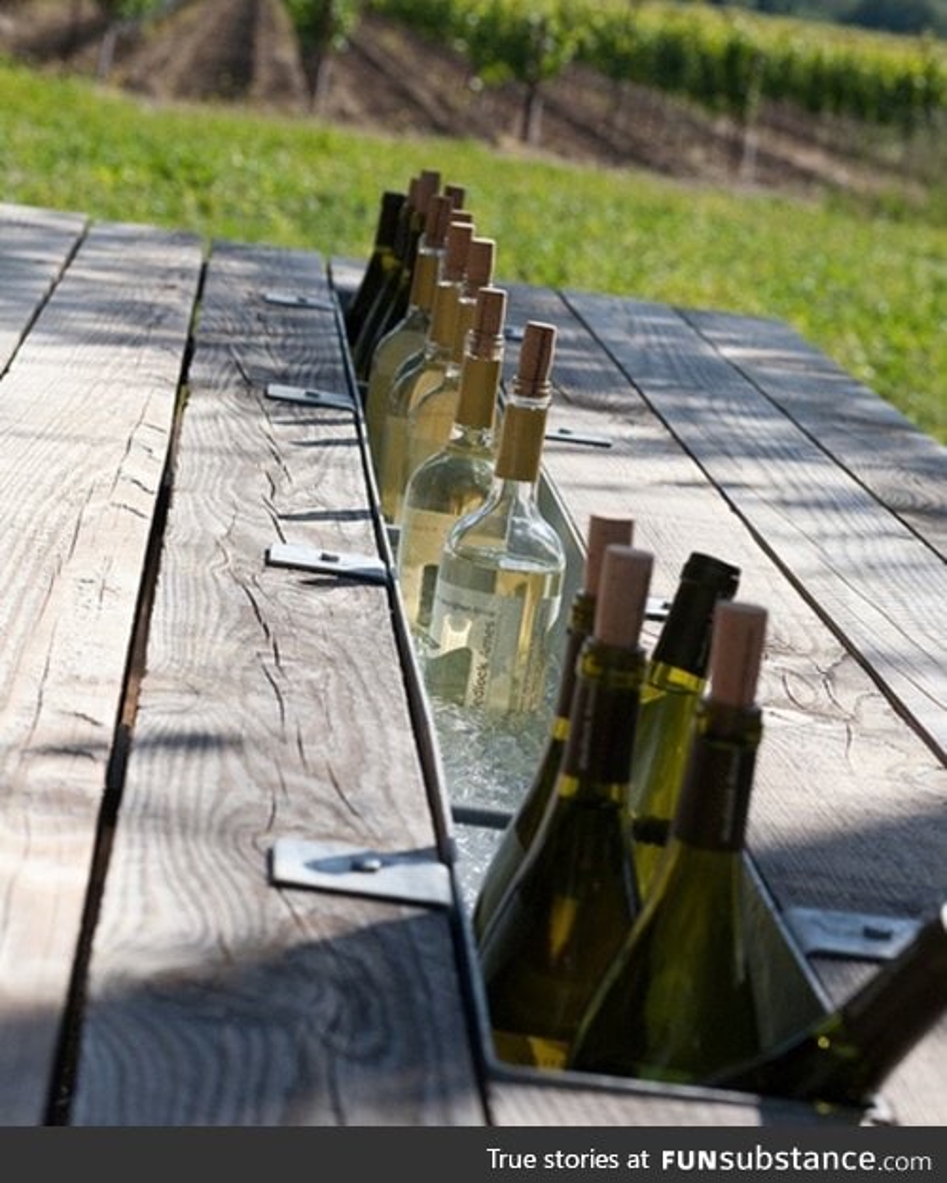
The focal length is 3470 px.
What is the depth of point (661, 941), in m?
1.36
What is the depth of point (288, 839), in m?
1.45
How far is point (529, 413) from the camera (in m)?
1.69
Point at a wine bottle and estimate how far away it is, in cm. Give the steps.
Position in the image: (574, 845)
Opposite edges: (529, 1060), (639, 553)
Size in pixels = √((639 - 529)² + (1060 - 553)²) = 519 px
Physical size ≈ 21.1 cm
Depth = focal length × physical size / size in pixels = 3470 × 21.1 / 519 = 141.1 cm
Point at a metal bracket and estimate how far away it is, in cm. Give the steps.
Position in the image: (362, 871)
Opposite edges: (271, 858), (449, 884)
Size in pixels = √((449 - 271)² + (884 - 858)²) = 180 px
Physical size ≈ 7.4 cm
Depth = focal length × physical size / size in pixels = 3470 × 7.4 / 180 = 142.7 cm
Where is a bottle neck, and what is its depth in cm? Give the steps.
Position in the image: (603, 720)
Opposite edges: (593, 794), (612, 646)
Size in pixels = √((612 - 593)² + (794 - 646)²) = 149 px
Physical size ≈ 5.7 cm
Depth = focal length × physical size / size in pixels = 3470 × 5.7 / 149 = 132.7 cm
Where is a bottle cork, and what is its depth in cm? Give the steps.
Position in the image: (622, 595)
Opposite edges: (616, 644), (627, 546)
Size in pixels = √((627 - 616)² + (644 - 546)²) = 99 px
Physical size ≈ 3.7 cm
Depth = focal length × physical size / size in pixels = 3470 × 3.7 / 99 = 129.7 cm
